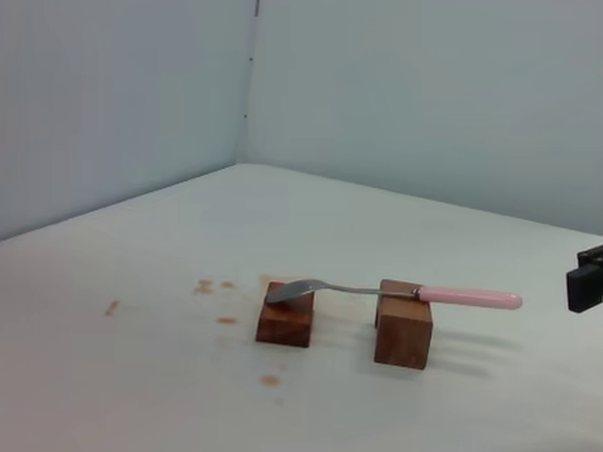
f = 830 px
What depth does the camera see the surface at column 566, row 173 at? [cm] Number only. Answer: 84.3
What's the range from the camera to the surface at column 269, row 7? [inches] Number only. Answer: 35.0
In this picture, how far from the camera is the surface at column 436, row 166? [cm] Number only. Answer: 87.9
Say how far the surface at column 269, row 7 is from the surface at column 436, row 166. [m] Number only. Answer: 0.245
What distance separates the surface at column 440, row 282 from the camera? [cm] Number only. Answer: 62.3
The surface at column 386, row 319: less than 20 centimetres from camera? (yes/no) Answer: no
